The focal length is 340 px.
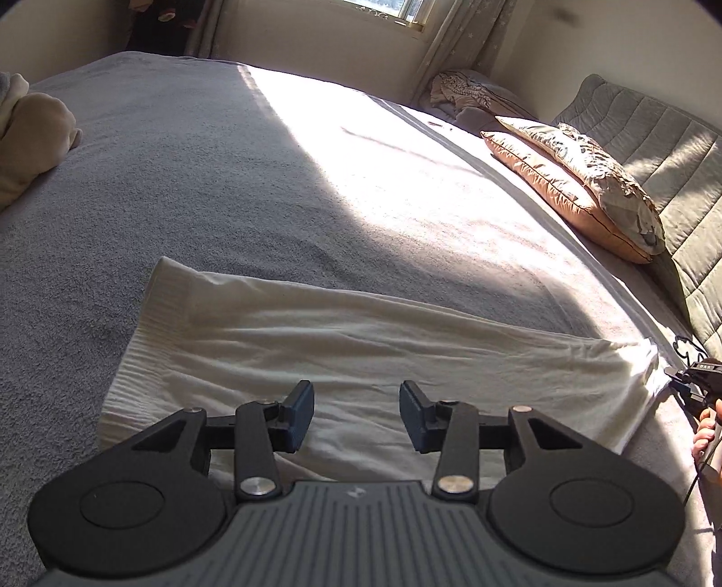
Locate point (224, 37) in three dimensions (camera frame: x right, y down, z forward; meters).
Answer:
(-0.860, -1.775, 1.557)

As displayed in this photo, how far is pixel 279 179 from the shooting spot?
0.360 meters

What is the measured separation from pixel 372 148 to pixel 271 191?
0.316 meters

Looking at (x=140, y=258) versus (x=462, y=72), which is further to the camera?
(x=462, y=72)

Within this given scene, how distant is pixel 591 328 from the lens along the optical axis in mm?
370

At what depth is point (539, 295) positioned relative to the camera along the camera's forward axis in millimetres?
374

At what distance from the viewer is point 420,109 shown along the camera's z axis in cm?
189.1

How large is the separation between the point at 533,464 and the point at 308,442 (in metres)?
0.120

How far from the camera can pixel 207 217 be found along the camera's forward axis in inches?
10.42

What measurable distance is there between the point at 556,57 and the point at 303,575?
7.922 ft

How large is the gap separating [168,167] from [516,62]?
8.363 feet

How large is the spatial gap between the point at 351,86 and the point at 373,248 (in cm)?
219.6

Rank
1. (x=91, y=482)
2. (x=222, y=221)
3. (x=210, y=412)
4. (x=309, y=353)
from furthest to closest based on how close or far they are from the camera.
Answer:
(x=222, y=221), (x=309, y=353), (x=210, y=412), (x=91, y=482)

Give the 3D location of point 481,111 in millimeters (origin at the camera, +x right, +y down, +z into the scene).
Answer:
(674, -1033, 1478)

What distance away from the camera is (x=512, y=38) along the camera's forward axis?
1668 mm

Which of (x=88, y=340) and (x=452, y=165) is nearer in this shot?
(x=88, y=340)

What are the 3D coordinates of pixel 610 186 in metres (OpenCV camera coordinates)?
(0.628, -0.294, 0.607)

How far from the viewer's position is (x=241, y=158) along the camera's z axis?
14.76 inches

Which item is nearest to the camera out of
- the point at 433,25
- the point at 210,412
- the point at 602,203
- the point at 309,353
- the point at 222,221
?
the point at 210,412

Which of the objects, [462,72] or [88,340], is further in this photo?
[462,72]

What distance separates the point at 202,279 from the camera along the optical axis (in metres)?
0.192

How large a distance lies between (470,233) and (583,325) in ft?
0.656

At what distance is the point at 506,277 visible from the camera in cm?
37.5
